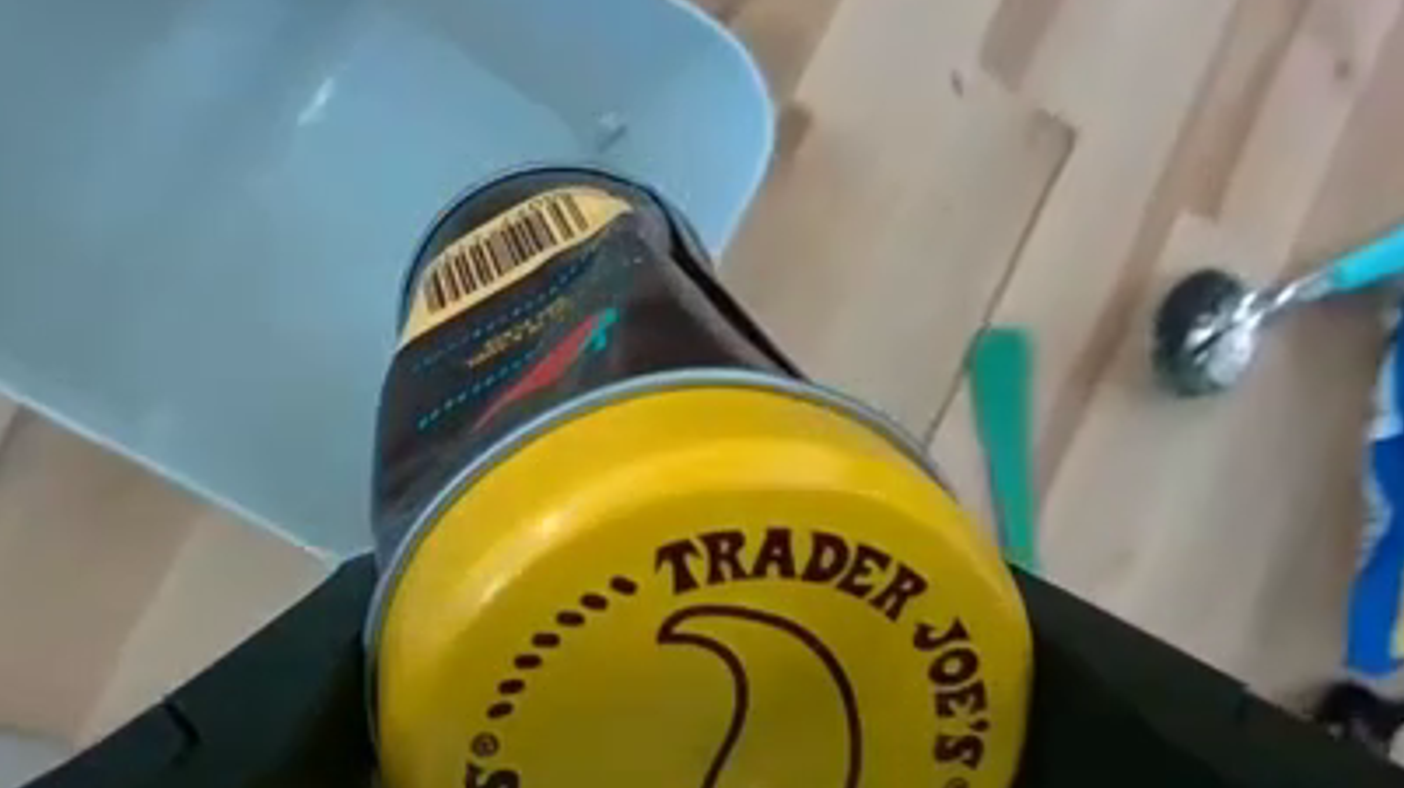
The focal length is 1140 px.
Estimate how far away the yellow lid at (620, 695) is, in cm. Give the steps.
Physical size ≈ 4.5 cm
Endpoints: (379, 695), (1024, 695)
Apparent size = 1024 - 379 = 645 px
Distance from the camera = focal length * physical size / apparent size = 1140 * 4.5 / 645 = 8.0 cm
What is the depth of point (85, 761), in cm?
6.7
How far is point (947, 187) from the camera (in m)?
0.342
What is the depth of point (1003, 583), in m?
0.077
